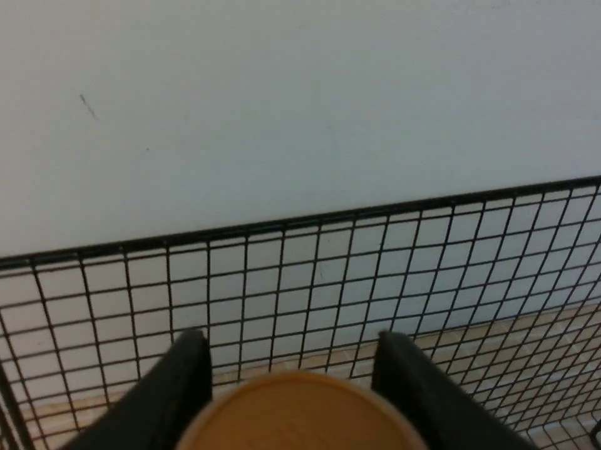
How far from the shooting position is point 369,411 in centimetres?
8.0

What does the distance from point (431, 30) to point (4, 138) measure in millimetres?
197

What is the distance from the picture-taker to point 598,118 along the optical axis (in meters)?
0.34

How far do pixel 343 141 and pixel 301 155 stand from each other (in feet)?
0.07

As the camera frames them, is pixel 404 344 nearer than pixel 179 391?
No

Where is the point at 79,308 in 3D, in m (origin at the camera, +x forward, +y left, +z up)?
(0.318, 0.126, -0.048)

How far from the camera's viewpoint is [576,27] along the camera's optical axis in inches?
11.57

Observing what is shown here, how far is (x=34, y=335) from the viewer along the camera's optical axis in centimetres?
32.8

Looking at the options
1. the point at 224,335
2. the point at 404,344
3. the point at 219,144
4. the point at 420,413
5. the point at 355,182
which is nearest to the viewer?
the point at 420,413

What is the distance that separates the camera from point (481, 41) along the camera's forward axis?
0.920 ft

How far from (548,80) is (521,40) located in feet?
0.11

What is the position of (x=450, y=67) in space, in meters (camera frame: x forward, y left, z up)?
(0.284, -0.074, 0.078)

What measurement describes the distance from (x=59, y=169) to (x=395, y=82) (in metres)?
0.17

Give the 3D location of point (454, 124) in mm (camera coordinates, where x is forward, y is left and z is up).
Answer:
(306, -82, 54)

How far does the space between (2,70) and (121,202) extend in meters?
0.08

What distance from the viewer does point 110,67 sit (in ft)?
0.77

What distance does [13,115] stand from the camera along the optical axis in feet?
0.78

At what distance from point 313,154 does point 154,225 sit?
91 mm

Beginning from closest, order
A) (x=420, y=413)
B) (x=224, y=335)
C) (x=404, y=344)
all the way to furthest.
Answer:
1. (x=420, y=413)
2. (x=404, y=344)
3. (x=224, y=335)

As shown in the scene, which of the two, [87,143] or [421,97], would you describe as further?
[421,97]

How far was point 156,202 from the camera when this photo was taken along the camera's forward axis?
28.7cm

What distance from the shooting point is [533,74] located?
303 millimetres

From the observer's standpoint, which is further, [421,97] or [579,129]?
[579,129]
